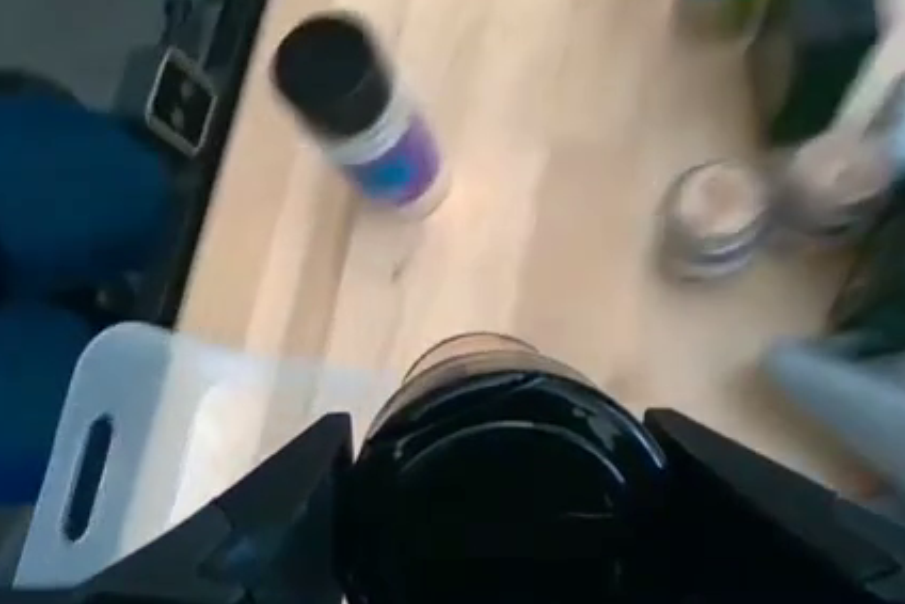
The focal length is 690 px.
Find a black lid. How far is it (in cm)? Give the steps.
Pixel: (329, 71)
Endpoints: (299, 25), (367, 128)
Apparent span = √((367 - 299)² + (128 - 25)²) = 123 px
Actual span ≈ 4.7 cm
Depth = focal length × actual span / apparent span = 690 × 4.7 / 123 = 26.4 cm
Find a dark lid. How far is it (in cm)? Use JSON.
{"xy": [504, 487], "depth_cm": 8.4}
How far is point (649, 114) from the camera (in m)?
0.345
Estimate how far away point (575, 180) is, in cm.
34.8
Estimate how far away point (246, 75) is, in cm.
42.7
